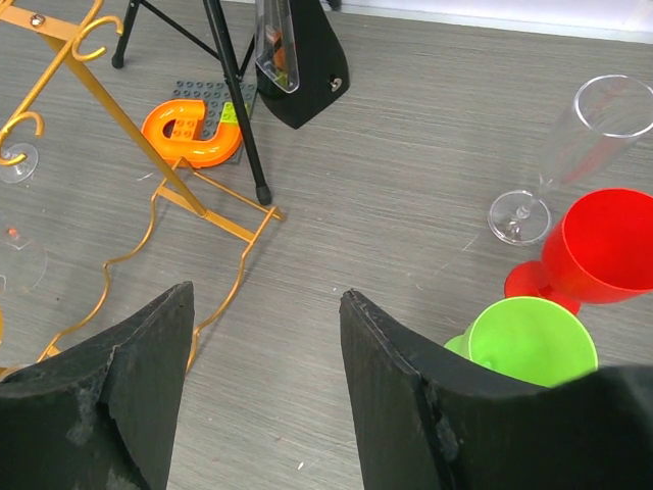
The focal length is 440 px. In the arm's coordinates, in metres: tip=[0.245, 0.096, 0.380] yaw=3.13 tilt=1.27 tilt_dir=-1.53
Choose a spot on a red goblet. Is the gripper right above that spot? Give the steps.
Red goblet: at (619, 247)
Where the gripper would land: (332, 386)
Gap right in the image ≈ 0.247 m
Gap up in the image ≈ 0.093 m
Image right, in the arm's axes = (cos(yaw), sin(yaw)) = (cos(3.13), sin(3.13)) = (-1.000, 0.012)
Image up, in the arm's axes = (-sin(yaw), cos(yaw)) = (-0.012, -1.000)
Move = gap right · image right + gap up · image up = 0.247 · (-1.000, 0.012) + 0.093 · (-0.012, -1.000) = (-0.248, -0.090) m
Goal = tip + move = (0.245, 0.096) + (-0.248, -0.090) = (-0.003, 0.006) m
Length of the move = √((-0.248)² + (-0.090)²) = 0.264 m
Lined up (within 0.02 m)? 0.264 ≥ 0.02, so no
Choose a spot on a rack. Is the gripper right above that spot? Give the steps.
Rack: at (63, 35)
Where the gripper would land: (332, 386)
Gap right in the image ≈ -0.130 m
Gap up in the image ≈ 0.177 m
Image right, in the arm's axes = (cos(yaw), sin(yaw)) = (cos(3.13), sin(3.13)) = (-1.000, 0.012)
Image up, in the arm's axes = (-sin(yaw), cos(yaw)) = (-0.012, -1.000)
Move = gap right · image right + gap up · image up = -0.130 · (-1.000, 0.012) + 0.177 · (-0.012, -1.000) = (0.128, -0.179) m
Goal = tip + move = (0.245, 0.096) + (0.128, -0.179) = (0.373, -0.083) m
Length of the move = √(0.128² + (-0.179)²) = 0.220 m
Lined up (within 0.02 m)? 0.220 ≥ 0.02, so no
